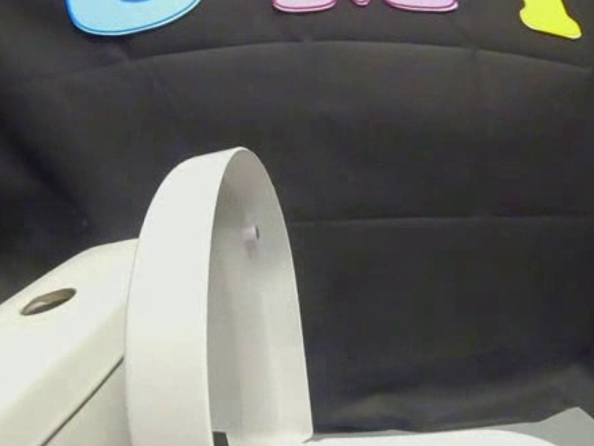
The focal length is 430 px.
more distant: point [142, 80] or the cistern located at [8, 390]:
point [142, 80]
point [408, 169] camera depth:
84.3 cm
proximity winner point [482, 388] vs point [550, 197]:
point [550, 197]
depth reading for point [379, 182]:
84.9 cm
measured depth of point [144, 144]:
80.4 cm
